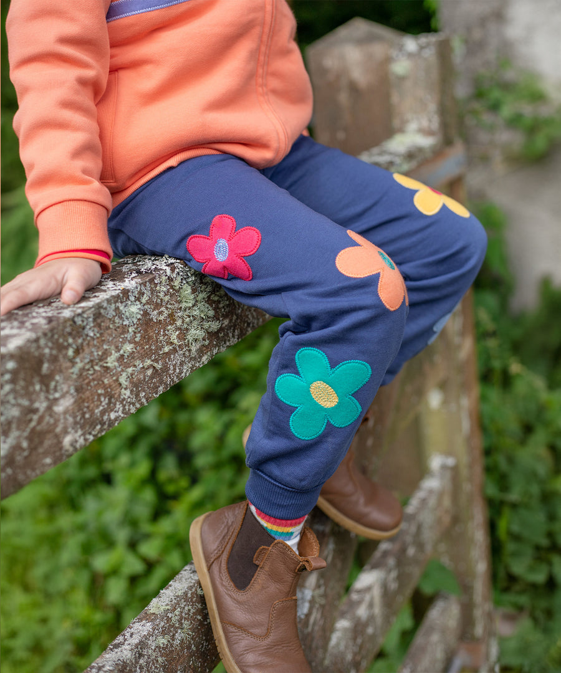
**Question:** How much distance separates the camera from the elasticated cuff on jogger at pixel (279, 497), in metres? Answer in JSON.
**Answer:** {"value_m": 0.830}

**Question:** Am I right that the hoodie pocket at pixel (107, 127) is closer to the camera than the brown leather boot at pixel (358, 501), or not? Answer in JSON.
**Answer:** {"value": true}

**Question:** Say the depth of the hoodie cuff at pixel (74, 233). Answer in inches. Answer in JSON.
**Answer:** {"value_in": 30.3}

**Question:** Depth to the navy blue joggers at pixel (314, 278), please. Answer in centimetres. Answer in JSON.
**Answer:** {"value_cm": 80.5}

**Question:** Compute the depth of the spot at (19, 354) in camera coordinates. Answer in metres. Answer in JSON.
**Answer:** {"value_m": 0.652}

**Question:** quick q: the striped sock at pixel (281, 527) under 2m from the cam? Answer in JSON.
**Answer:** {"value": true}

